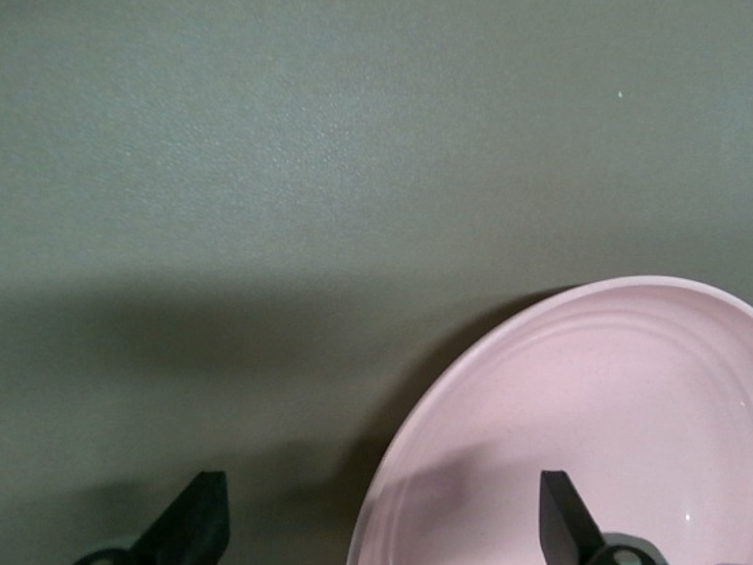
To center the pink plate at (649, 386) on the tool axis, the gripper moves 0.10m to the right and 0.02m up.
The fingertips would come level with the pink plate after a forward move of 0.04m.
